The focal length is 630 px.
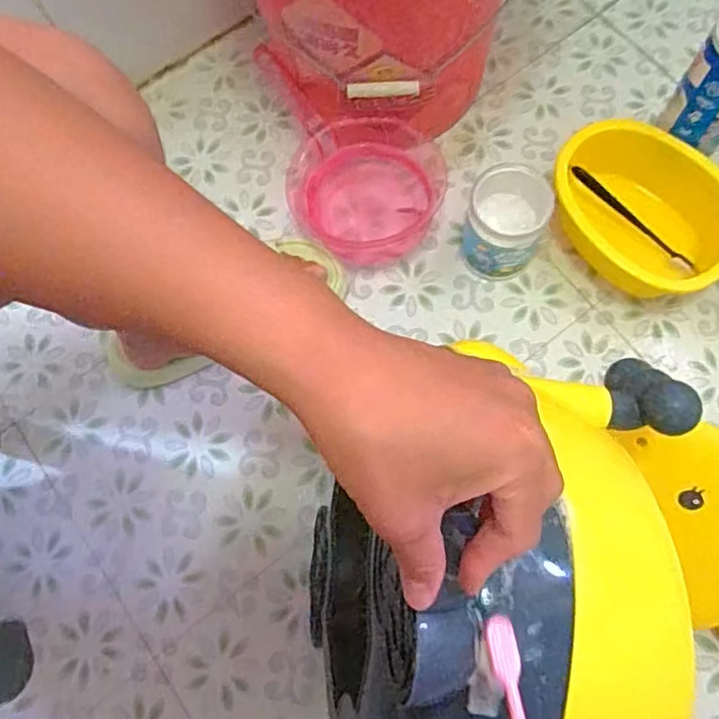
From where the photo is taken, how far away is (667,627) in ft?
1.23

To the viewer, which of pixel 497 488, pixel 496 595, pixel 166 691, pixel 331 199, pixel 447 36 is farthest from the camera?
pixel 331 199

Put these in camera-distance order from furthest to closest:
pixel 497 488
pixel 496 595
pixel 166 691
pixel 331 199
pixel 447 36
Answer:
pixel 331 199, pixel 166 691, pixel 447 36, pixel 496 595, pixel 497 488

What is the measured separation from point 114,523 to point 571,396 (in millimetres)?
508

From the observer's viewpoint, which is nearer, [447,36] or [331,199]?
[447,36]

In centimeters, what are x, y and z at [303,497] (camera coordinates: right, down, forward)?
(-5.9, 14.7, 68.4)

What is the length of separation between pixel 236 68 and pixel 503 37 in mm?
364

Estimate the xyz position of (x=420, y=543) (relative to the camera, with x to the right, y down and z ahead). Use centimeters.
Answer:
(2.4, 7.0, 24.3)

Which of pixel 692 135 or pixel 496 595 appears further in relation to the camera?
pixel 692 135

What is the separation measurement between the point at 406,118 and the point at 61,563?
2.027 feet

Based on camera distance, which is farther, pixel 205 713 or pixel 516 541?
pixel 205 713

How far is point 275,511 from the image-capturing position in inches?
26.91

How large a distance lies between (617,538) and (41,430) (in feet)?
2.04

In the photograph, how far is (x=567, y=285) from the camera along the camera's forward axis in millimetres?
733

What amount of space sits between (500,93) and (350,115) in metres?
0.23

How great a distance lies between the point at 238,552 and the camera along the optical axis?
67.6 cm

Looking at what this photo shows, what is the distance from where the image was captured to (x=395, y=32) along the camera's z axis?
574mm

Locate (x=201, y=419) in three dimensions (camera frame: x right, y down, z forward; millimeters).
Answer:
(-177, 66, 717)

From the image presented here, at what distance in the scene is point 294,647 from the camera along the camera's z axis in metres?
0.65

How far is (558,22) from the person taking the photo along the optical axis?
0.82m

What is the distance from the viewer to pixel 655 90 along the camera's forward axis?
0.79 m

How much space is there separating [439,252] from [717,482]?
38.0cm

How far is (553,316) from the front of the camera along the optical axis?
2.372ft
